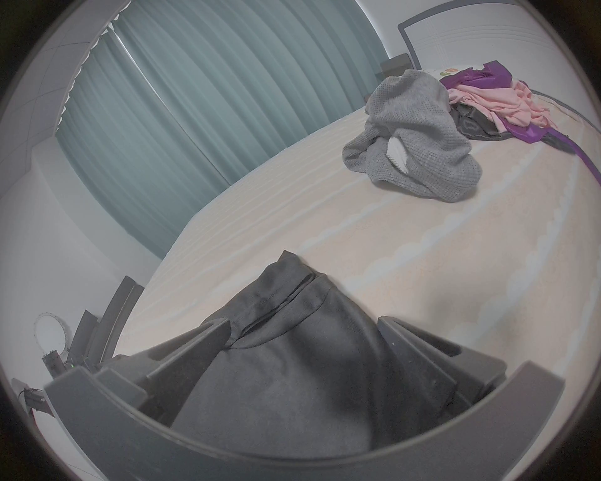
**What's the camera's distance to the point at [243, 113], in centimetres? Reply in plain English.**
Along the camera's viewing axis, the point at [243, 113] is 98.2 cm out.

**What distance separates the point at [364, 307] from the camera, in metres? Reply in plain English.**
Measured from the camera, the point at [364, 307] is 0.111 m away.

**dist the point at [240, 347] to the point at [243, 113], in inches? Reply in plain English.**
A string stretched from the point at [240, 347] to the point at [243, 113] would measure 55.2 in.

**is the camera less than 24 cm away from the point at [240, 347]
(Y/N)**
Y.

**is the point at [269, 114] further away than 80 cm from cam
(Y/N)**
Y.

